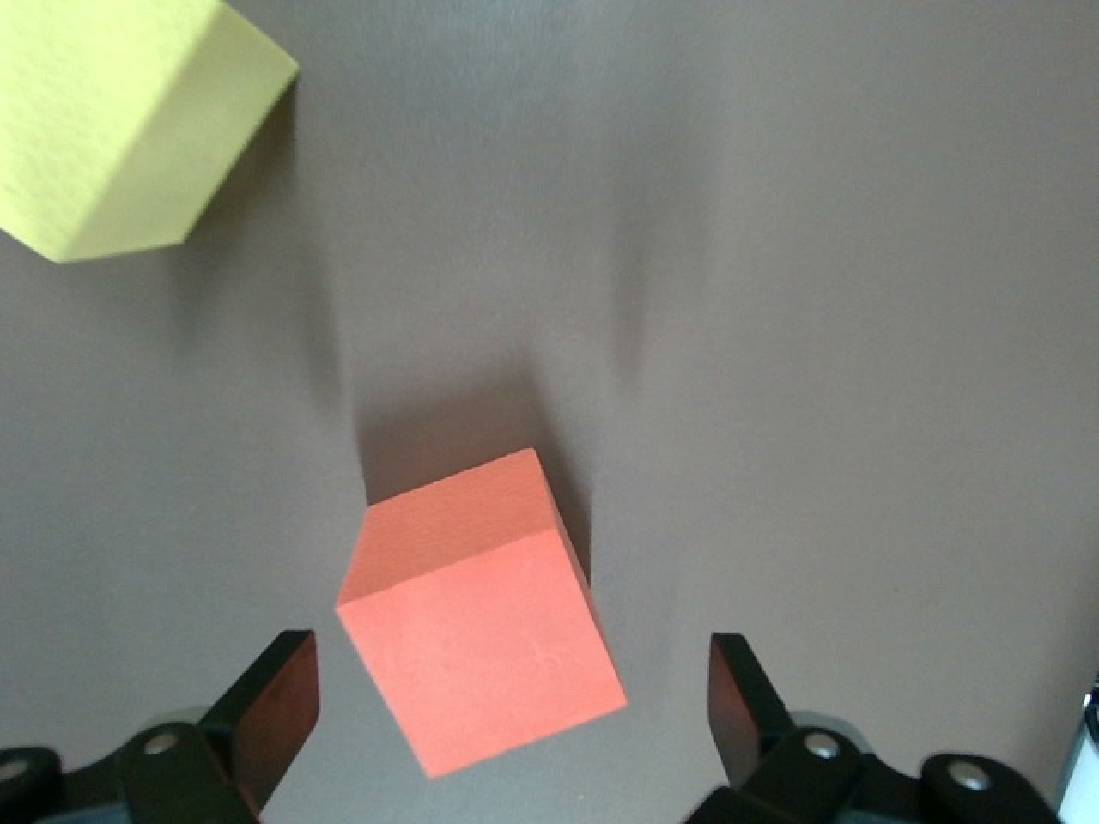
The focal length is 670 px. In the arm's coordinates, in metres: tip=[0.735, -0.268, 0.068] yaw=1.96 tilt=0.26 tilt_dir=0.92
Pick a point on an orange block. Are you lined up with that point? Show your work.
Orange block: at (485, 617)
Where the gripper would land: (509, 641)
Error right in the image ~ -0.006 m
Error up in the image ~ 0.008 m
Image right, in the arm's axes = (cos(yaw), sin(yaw)) = (cos(1.96), sin(1.96)) = (-0.379, 0.925)
Image up, in the arm's axes = (-sin(yaw), cos(yaw)) = (-0.925, -0.379)
Move = error right * image right + error up * image up = -0.006 * (-0.379, 0.925) + 0.008 * (-0.925, -0.379) = (-0.005, -0.009) m
Goal = tip + move = (0.735, -0.268) + (-0.005, -0.009) = (0.730, -0.277) m
Distance to move = sqrt((-0.005)**2 + (-0.009)**2) = 0.010 m
Lined up (within 0.02 m)? 0.010 < 0.02, so yes
